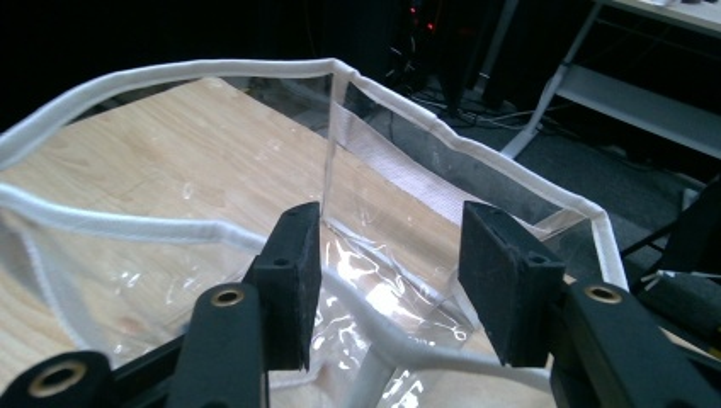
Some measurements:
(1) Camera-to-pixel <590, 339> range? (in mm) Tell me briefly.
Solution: 58 mm.
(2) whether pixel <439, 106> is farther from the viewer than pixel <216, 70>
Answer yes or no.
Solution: Yes
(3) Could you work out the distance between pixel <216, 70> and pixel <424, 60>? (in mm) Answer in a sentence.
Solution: I get 1931 mm.
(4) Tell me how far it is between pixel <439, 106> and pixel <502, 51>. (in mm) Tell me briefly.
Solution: roughly 402 mm
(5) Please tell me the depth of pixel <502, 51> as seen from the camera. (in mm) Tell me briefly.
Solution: About 1851 mm.
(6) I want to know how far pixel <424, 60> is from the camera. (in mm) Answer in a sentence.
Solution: It's roughly 1975 mm from the lens.
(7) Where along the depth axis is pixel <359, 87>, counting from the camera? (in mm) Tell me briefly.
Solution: Looks like 241 mm.
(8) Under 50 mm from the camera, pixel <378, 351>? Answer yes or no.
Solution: No
